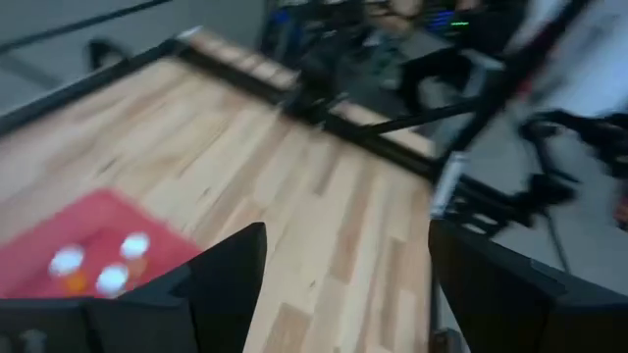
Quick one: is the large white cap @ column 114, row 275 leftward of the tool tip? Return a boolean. True
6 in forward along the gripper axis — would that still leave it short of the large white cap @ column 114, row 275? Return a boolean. True
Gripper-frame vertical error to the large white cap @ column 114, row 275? 7 in down
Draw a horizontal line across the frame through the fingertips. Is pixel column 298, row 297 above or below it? Below
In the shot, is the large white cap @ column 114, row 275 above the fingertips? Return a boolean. False
